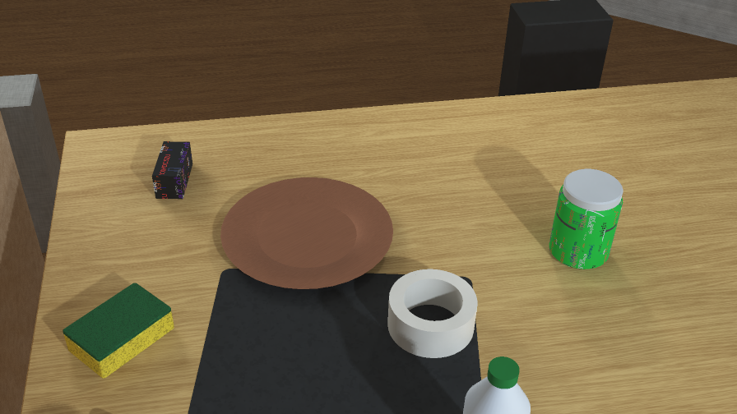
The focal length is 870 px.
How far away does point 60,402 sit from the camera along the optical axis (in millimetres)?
1028

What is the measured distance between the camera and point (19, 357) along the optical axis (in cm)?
140.5

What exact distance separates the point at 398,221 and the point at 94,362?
48.4cm

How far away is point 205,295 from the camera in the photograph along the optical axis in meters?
1.172

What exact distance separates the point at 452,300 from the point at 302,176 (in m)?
0.368

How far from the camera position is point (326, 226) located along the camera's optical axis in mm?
1282

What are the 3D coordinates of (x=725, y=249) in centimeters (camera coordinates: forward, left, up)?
(126.6, -52.1, -6.2)

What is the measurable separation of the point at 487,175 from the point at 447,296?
1.030 ft

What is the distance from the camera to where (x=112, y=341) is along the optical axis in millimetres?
1054

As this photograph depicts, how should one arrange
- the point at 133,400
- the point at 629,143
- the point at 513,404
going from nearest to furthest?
the point at 513,404 < the point at 133,400 < the point at 629,143

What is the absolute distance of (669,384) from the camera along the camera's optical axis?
106.8 centimetres

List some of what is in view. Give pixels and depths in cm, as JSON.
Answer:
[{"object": "sponge", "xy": [118, 329], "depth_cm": 106.9}, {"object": "box", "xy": [172, 170], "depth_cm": 131.5}, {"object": "jar", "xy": [586, 218], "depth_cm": 116.3}]

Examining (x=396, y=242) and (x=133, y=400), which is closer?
(x=133, y=400)

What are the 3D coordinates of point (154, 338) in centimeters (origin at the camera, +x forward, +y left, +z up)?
(109.8, 27.1, -16.6)

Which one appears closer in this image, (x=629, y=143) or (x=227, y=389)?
(x=227, y=389)

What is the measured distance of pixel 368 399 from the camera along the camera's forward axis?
1040mm

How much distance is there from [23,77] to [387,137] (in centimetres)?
121.9

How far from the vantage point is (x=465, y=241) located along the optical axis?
4.159ft
